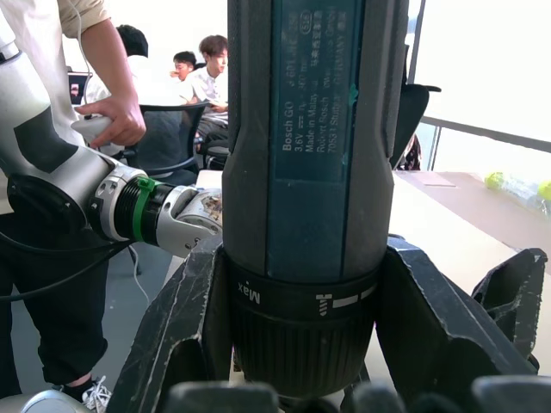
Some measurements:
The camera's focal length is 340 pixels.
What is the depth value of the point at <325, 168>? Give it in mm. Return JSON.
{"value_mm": 63}
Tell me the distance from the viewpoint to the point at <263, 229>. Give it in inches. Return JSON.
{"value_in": 2.7}
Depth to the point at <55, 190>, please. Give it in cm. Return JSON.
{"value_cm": 26.3}
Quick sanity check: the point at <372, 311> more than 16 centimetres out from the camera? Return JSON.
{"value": false}
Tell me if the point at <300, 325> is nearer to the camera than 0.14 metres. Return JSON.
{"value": true}
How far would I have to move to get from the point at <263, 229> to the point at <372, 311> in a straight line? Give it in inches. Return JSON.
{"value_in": 1.4}
